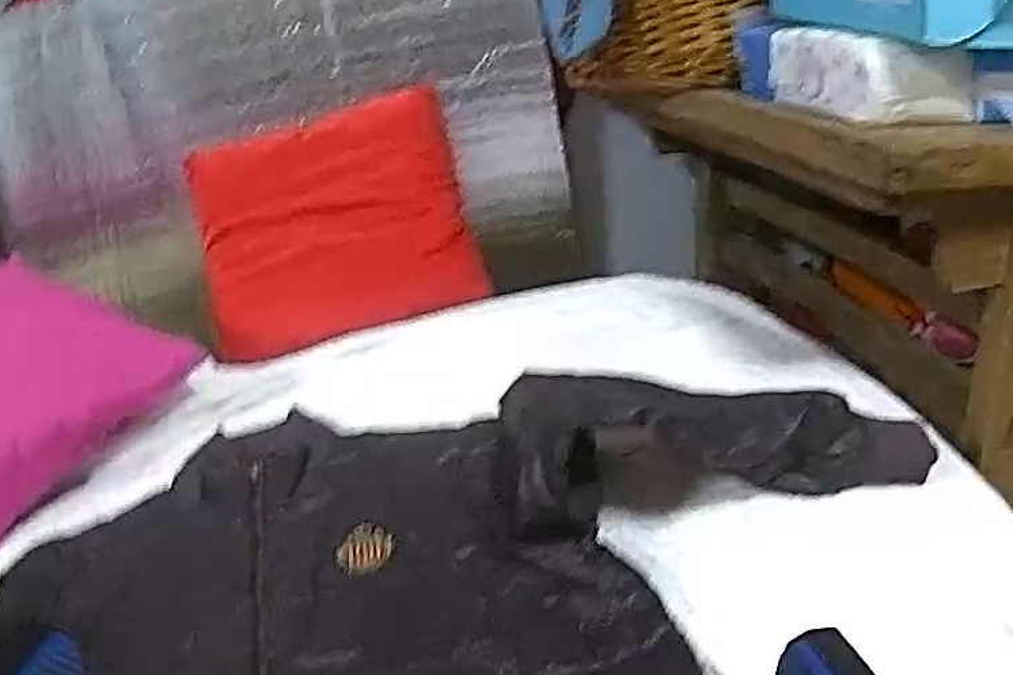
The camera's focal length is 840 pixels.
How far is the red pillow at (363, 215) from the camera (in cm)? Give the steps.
Real size ≈ 37.6 cm
Edges: (206, 259), (458, 189)
Apparent size = √((458 - 206)² + (259 - 189)²) = 262 px
Depth = focal length · real size / apparent size = 840 · 37.6 / 262 = 120.5 cm
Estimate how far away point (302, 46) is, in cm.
119.0
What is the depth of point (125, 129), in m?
1.215
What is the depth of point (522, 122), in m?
1.246
